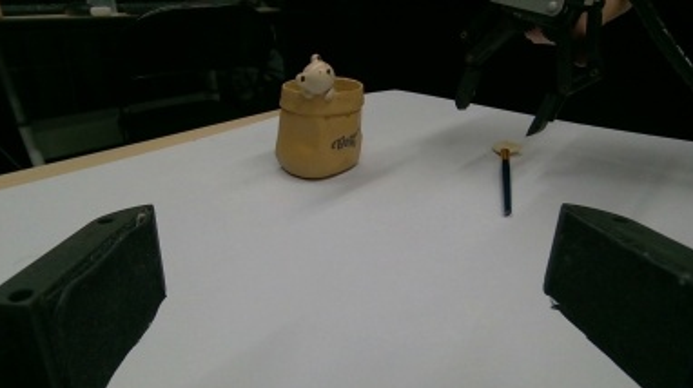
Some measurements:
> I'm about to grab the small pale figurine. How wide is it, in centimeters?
3.1cm
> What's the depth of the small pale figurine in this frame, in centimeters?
31.5cm
